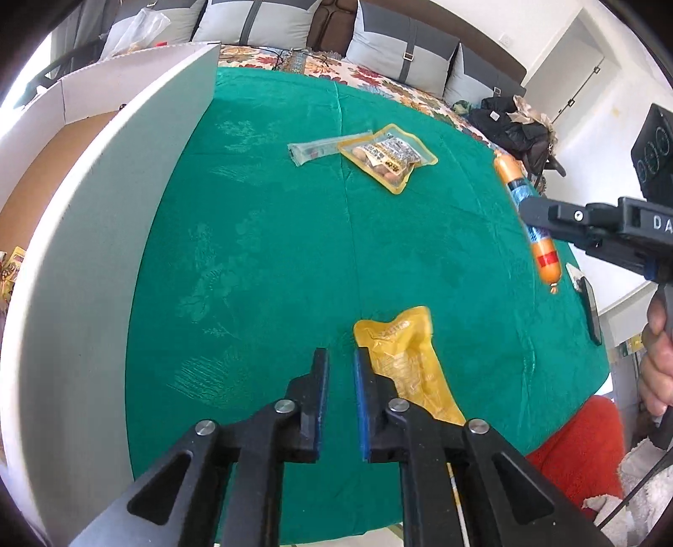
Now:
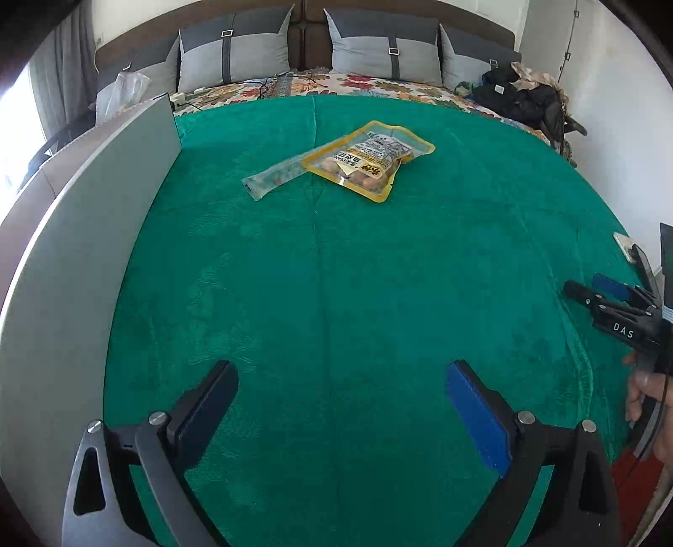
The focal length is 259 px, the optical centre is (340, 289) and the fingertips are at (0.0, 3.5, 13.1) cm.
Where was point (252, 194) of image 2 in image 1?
[294, 159]
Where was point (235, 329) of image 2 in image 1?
[279, 272]
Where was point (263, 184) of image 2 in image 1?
[305, 154]
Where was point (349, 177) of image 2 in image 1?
[374, 168]
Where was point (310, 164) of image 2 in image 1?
[343, 148]
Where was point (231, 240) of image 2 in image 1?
[274, 194]
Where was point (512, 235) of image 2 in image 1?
[485, 243]
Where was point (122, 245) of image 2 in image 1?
[162, 174]
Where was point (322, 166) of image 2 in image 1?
[353, 152]
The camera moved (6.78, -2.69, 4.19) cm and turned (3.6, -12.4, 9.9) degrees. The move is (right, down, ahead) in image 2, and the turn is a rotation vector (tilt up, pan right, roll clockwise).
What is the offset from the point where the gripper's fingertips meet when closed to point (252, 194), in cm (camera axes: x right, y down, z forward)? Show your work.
Match in image 1: (294, 159)
Lens distortion: large, but it has little effect on this depth
Corrected for the turn = (294, 159) rotated by (-3.6, 12.4, -9.9) degrees = (332, 186)
Disparity in x = 332 - 252 = 80 px
Pixels from centre = 332 - 340 = -8 px
Depth = (focal length * move right - pixels from centre * move ahead) / disparity = (259 * 6.78 - (-8) * 4.19) / 80 = (1756.02 - (-33.52)) / 80 = 1789.54 / 80 = 22.4 cm
Right of the camera ~ -8.4 cm
Down from the camera ~ -9.0 cm
From the fingertips = (right, down, depth) - fingertips = (-8.4, -9.0, 22.4) - (0.0, 3.5, 13.1) = (-8.4, -12.5, 9.3) cm
Would the fingertips close on that exact spot? no
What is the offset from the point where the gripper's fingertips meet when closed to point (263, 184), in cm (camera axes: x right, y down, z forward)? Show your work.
Match in image 1: (305, 154)
Lens distortion: large, but it has little effect on this depth
Corrected for the turn = (305, 154) rotated by (-3.6, 12.4, -9.9) degrees = (341, 179)
Disparity in x = 341 - 263 = 78 px
Pixels from centre = 341 - 340 = 1 px
Depth = (focal length * move right - pixels from centre * move ahead) / disparity = (259 * 6.78 - 1 * 4.19) / 78 = (1756.02 - 4.19) / 78 = 1751.83 / 78 = 22.5 cm
Right of the camera ~ -7.3 cm
Down from the camera ~ -10.0 cm
From the fingertips = (right, down, depth) - fingertips = (-7.3, -10.0, 22.5) - (0.0, 3.5, 13.1) = (-7.3, -13.5, 9.4) cm
Would the fingertips close on that exact spot? no
